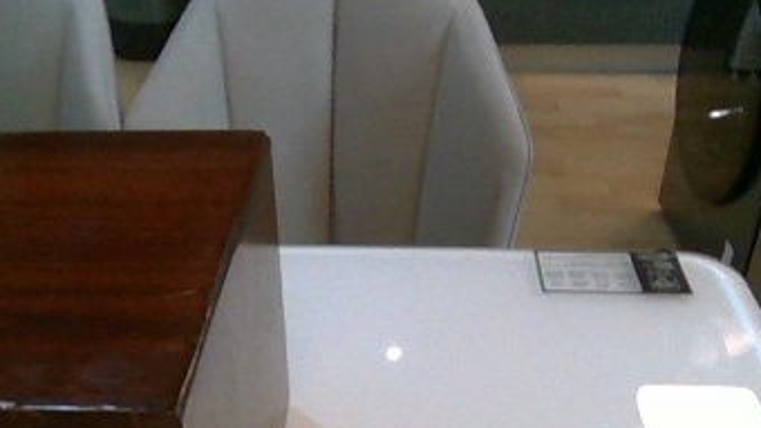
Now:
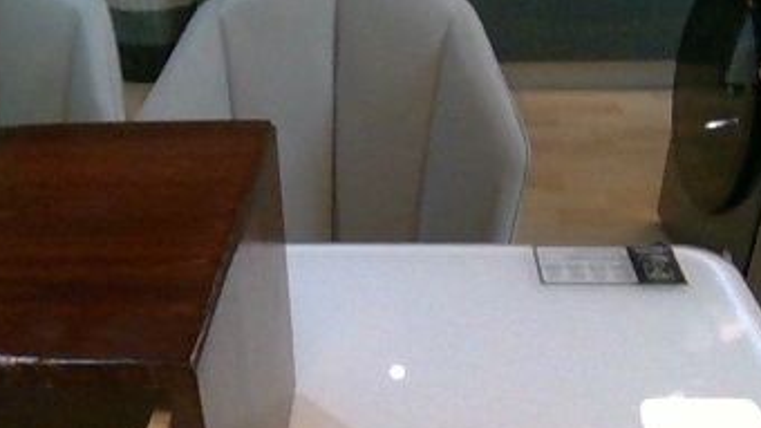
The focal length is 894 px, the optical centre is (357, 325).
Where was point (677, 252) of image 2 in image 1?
[681, 259]
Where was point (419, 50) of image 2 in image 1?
[420, 43]
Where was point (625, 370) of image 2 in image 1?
[627, 384]
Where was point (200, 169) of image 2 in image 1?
[190, 185]
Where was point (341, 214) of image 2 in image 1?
[338, 207]
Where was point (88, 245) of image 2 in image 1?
[71, 272]
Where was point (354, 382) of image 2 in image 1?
[350, 394]
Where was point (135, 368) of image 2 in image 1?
[117, 415]
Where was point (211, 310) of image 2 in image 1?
[198, 348]
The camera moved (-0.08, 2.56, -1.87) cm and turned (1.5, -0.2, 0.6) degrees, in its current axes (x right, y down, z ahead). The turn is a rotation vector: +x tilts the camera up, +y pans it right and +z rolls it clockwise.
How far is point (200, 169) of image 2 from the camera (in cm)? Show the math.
Match in image 1: (190, 185)
Lens distortion: small
Corrected for the turn = (190, 185) rotated by (-1.5, 0.2, -0.6) degrees = (193, 211)
Parallax in y = 211 - 169 = 42 px
Pixels from centre = 211 - 325 = -114 px
Depth = (focal length * move down - pixels from centre * move ahead) / parallax = (894 * 2.56 - (-114) * (-1.87)) / 42 = (2288.64 - 213.18) / 42 = 2075.46 / 42 = 49.4 cm
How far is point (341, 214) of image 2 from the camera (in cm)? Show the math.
Match in image 1: (338, 207)
Lens distortion: small
Corrected for the turn = (338, 207) rotated by (-1.5, 0.2, -0.6) degrees = (340, 231)
Parallax in y = 231 - 214 = 17 px
Pixels from centre = 231 - 325 = -94 px
Depth = (focal length * move down - pixels from centre * move ahead) / parallax = (894 * 2.56 - (-94) * (-1.87)) / 17 = (2288.64 - 175.78) / 17 = 2112.86 / 17 = 124.3 cm
